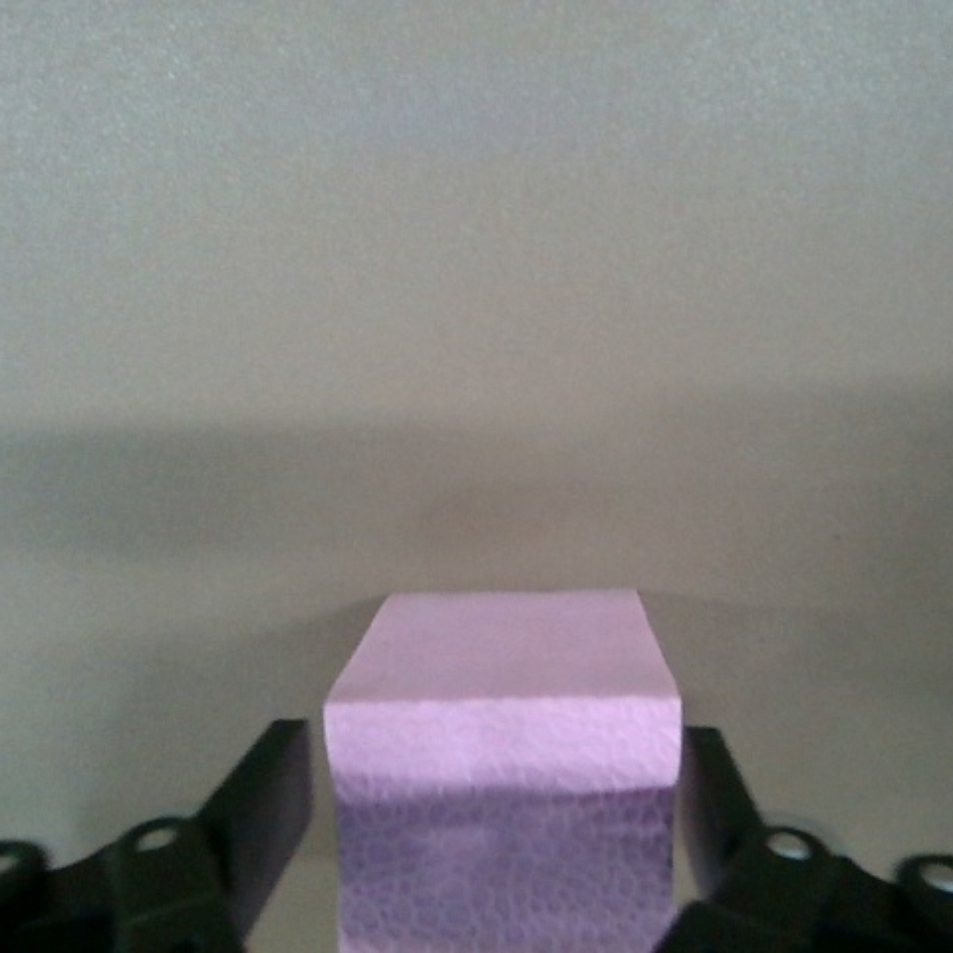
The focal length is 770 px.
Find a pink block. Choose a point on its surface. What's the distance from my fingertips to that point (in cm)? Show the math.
Where the fingertips would meet: pixel (496, 776), depth: about 16.4 cm
Pink block: pixel (505, 723), depth: about 11.9 cm
Ahead = object depth - fingertip depth = 11.9 - 16.4 = -4.5 cm
Right of the fingertips: about 0.4 cm
Down from the fingertips: about -2.5 cm
Total distance = sqrt(ahead^2 + right^2 + down^2) = sqrt((-4.5)^2 + 0.4^2 + (-2.5)^2) = 5.2 cm
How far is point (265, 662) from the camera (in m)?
0.19
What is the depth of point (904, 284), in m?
0.16
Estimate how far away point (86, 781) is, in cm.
19.6
